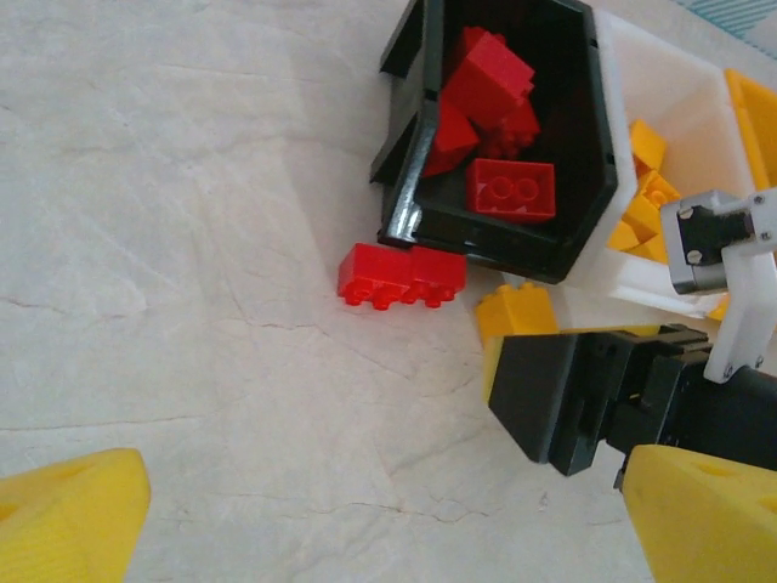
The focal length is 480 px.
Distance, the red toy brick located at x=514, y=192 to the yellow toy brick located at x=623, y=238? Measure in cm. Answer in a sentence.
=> The distance is about 9.5 cm.
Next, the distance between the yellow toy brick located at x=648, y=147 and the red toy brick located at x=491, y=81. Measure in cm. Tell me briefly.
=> About 16.6 cm, straight-line.
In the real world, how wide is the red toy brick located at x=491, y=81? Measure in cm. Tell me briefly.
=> Close to 4.1 cm.
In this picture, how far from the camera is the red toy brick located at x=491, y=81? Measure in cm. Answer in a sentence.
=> Its depth is about 27.4 cm.
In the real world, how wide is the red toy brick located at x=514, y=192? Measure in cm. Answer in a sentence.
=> It measures about 3.5 cm.
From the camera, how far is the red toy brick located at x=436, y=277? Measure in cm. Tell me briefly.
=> 25.4 cm from the camera.
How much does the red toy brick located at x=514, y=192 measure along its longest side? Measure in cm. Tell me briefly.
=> 5.2 cm, roughly.
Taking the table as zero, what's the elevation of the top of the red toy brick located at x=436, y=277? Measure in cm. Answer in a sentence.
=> Its top is 3.2 cm up.
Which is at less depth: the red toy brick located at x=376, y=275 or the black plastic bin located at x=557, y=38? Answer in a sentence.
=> The red toy brick is nearer the lens.
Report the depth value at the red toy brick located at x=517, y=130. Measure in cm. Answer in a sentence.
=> It's 31.4 cm away.
